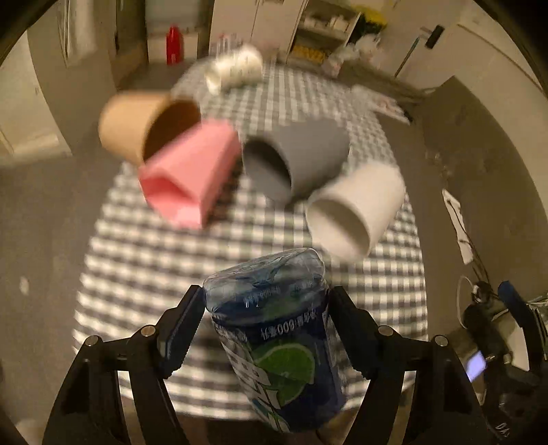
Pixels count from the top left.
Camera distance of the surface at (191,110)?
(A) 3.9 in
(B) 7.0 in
B
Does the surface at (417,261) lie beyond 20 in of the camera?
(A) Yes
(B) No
B
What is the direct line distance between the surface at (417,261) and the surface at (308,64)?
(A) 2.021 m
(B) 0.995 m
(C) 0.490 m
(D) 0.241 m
A
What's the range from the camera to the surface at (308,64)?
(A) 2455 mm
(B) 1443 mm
B
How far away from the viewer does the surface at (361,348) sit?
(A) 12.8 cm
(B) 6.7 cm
B
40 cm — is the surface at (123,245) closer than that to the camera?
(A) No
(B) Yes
B
